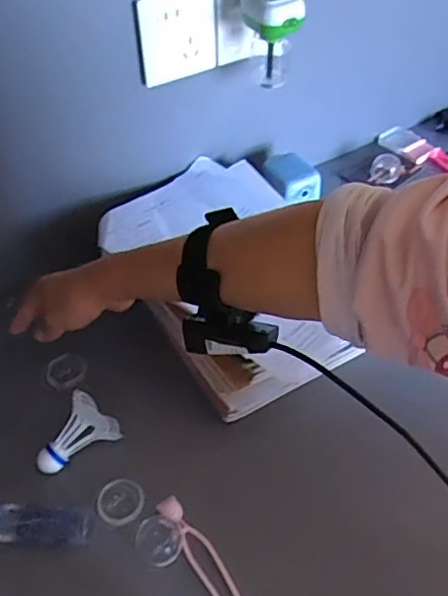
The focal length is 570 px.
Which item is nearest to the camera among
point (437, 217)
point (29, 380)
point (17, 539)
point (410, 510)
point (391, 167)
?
point (437, 217)

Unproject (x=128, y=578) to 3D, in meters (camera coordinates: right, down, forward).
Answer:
(-0.082, 0.241, 0.477)

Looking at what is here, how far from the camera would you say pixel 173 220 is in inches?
26.39

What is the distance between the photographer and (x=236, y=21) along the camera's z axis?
0.660 m

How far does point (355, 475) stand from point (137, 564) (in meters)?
0.225

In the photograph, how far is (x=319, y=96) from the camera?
48.04 inches

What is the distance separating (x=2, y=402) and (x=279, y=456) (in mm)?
300

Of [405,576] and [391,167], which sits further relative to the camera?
[391,167]

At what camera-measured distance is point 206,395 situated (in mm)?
592

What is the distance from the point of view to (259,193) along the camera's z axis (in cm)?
72.0

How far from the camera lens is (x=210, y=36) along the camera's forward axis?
0.658 metres

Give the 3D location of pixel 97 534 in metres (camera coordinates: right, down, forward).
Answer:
(-0.112, 0.210, 0.494)

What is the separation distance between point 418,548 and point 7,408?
0.437 m

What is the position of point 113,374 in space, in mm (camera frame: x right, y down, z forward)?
(-118, 81, 601)

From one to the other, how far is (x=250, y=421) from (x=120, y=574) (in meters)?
0.192

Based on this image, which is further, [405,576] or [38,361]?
[38,361]

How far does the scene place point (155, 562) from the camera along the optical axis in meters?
0.481

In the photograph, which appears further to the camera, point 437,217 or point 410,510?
point 410,510

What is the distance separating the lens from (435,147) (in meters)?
0.891

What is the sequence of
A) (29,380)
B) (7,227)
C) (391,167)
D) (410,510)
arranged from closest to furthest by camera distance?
(410,510) < (29,380) < (7,227) < (391,167)

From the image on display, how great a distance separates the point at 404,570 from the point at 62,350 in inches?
15.90

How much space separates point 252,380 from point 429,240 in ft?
1.029

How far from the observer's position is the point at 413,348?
0.973 feet
